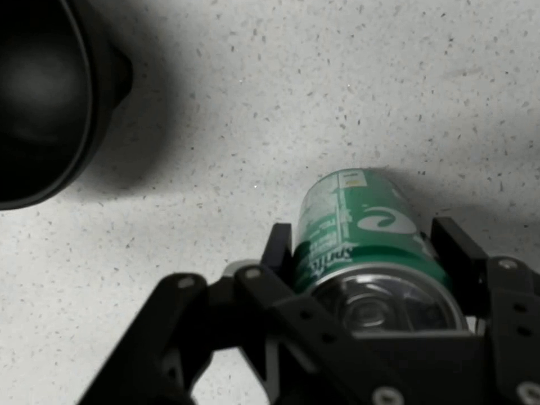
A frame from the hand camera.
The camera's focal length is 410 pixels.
Q: What distance separates the spot at 170,17 from the camera (meters)? Tell me briefly.
A: Maybe 0.209 m.
Q: Does the spot at 475,43 appear closer to the camera than the spot at 517,378 in this picture? Write 1 for yes and 0 for no.
A: 0
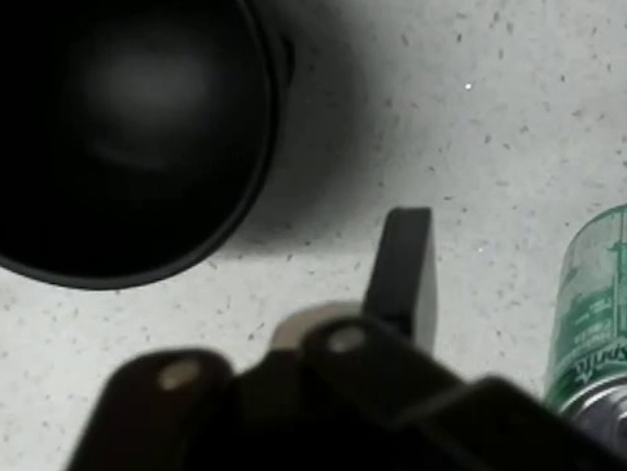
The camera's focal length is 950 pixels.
Q: What distance separates the spot at 621,22 from the camera (meters)? Tell me briefly.
A: Maybe 0.279 m.
Q: Does the spot at 169,401 appear closer to the camera than the spot at 248,225 in this picture? Write 1 for yes and 0 for no.
A: 1
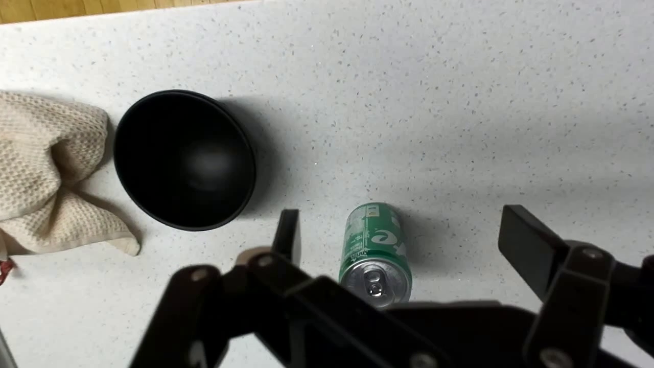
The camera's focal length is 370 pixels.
Q: What distance separates the spot at 47,275 from the camera (meters)? Tell me briefly.
A: Maybe 0.433 m.
Q: Does the spot at 442,99 appear closer to the camera than the spot at 39,311 in this picture? Write 1 for yes and 0 for no.
A: 1
